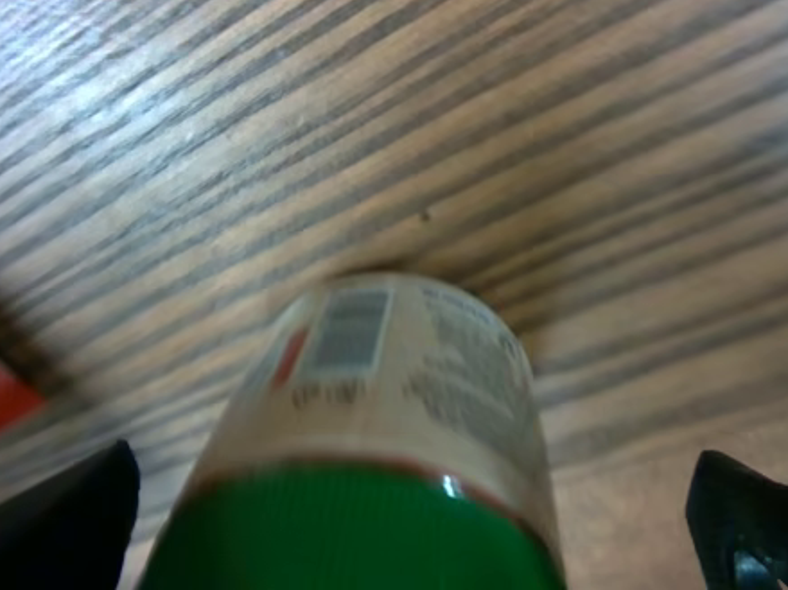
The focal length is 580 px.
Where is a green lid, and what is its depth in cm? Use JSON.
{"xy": [329, 526], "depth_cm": 6.9}
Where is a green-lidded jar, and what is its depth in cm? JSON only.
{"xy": [368, 483], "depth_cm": 7.3}
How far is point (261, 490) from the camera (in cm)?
7.4
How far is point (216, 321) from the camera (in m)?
0.146
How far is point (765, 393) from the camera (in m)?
0.140
